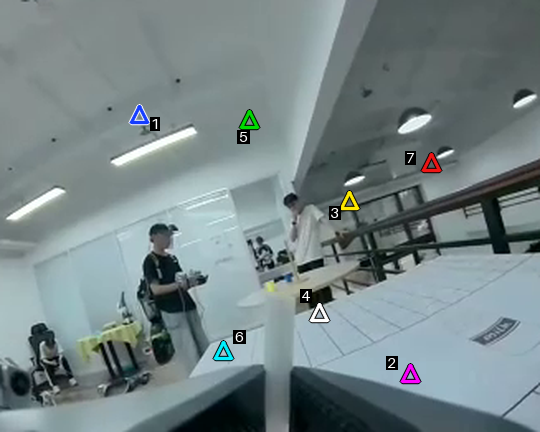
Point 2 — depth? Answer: 0.9 ft
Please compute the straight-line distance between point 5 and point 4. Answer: 13.5 ft
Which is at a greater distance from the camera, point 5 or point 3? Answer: point 3
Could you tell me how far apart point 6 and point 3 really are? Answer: 19.3 ft
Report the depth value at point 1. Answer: 11.4 ft
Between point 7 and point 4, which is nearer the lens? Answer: point 4
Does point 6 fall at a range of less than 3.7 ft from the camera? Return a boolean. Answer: true
